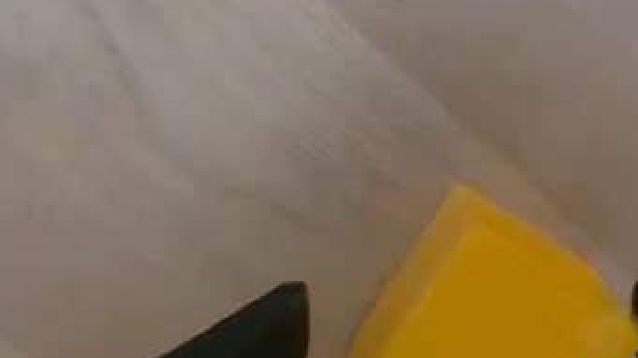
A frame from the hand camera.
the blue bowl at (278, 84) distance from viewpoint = not visible
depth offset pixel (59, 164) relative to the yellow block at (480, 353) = 3.6 centimeters
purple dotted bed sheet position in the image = no purple dotted bed sheet visible
